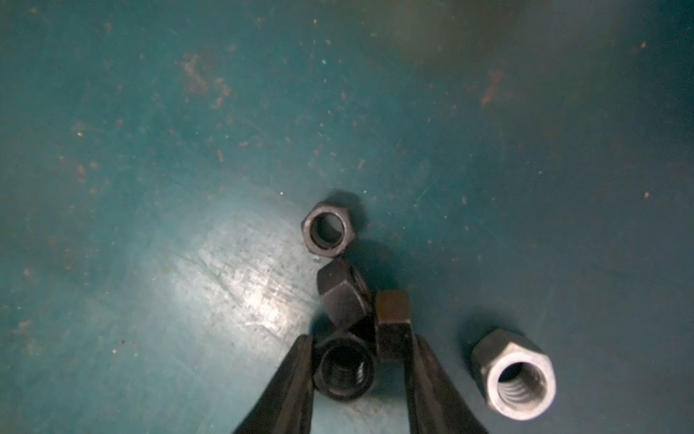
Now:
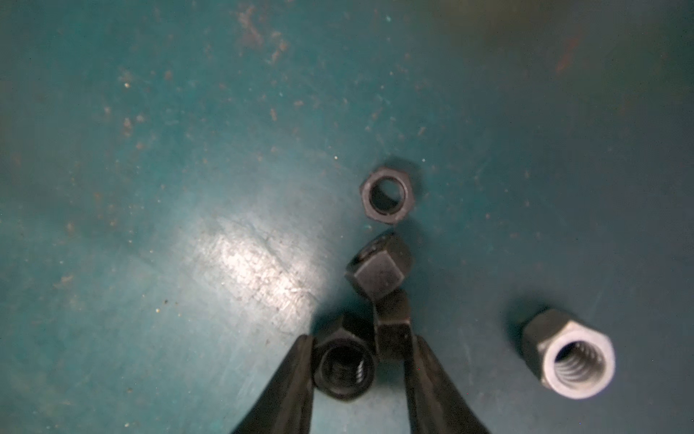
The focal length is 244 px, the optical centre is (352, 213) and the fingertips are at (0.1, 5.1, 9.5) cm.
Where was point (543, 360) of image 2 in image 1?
[487, 382]
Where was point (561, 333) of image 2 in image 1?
[502, 355]
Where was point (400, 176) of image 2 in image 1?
[338, 211]
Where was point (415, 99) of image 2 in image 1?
[353, 135]
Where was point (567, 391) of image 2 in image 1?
[512, 413]
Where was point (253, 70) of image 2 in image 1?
[199, 115]
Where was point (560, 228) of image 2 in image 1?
[500, 249]
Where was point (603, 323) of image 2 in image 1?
[548, 341]
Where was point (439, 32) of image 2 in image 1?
[372, 71]
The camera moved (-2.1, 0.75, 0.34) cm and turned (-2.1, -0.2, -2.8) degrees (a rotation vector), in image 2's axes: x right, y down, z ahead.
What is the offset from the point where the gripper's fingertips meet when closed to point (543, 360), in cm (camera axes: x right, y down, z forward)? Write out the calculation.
Same point in image 1: (487, 382)
Lens distortion: small
Corrected for the turn = (487, 382) rotated by (2.1, 0.2, 2.8) degrees = (477, 376)
Shift in x = 477 - 543 = -66 px
Pixels from centre = 477 - 352 = 125 px
Depth = (focal length * move right - pixels from centre * move ahead) / shift = (244 * (-2.1) - 125 * 0.34) / (-66) = (-512.4 - 42.5) / (-66) = -554.9 / (-66) = 8.4 cm
Right of the camera ~ 6.6 cm
Down from the camera ~ 4.7 cm
Offset = (right, down, depth) - fingertips = (6.6, 4.7, 8.4) - (0.1, 5.1, 9.5) = (6.5, -0.4, -1.1) cm
Would closing now pinch that exact spot? no
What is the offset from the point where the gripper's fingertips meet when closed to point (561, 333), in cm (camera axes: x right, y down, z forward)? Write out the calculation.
Same point in image 1: (502, 355)
Lens distortion: small
Corrected for the turn = (502, 355) rotated by (2.1, 0.2, 2.8) degrees = (493, 351)
Shift in x = 493 - 561 = -68 px
Pixels from centre = 493 - 352 = 141 px
Depth = (focal length * move right - pixels from centre * move ahead) / shift = (244 * (-2.1) - 141 * 0.34) / (-68) = (-512.4 - 47.94) / (-68) = -560.34 / (-68) = 8.2 cm
Right of the camera ~ 7.1 cm
Down from the camera ~ 3.8 cm
Offset = (right, down, depth) - fingertips = (7.1, 3.8, 8.2) - (0.1, 5.1, 9.5) = (7.0, -1.3, -1.3) cm
Would closing now pinch that exact spot? no
